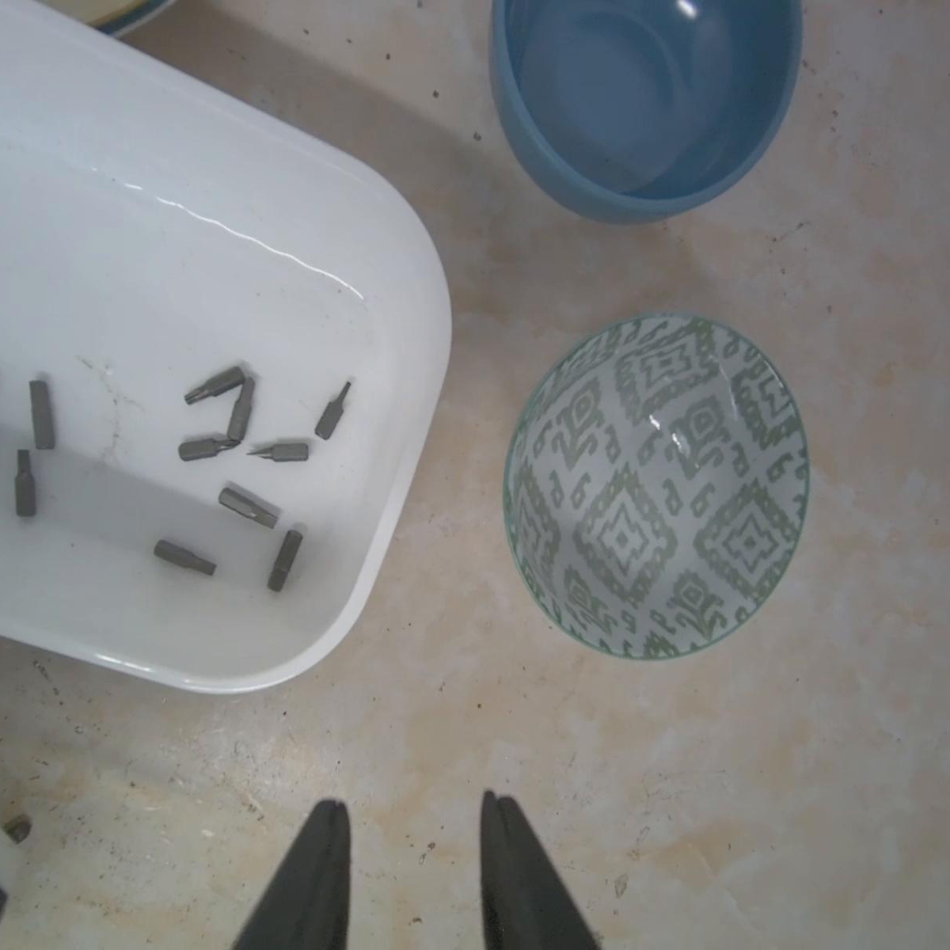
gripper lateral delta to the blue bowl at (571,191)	Right by 51 millimetres.
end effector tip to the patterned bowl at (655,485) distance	186 millimetres.
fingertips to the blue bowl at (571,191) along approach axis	164 millimetres.
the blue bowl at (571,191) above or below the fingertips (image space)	Above.
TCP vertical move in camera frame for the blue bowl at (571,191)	Up.
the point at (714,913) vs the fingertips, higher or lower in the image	Lower.
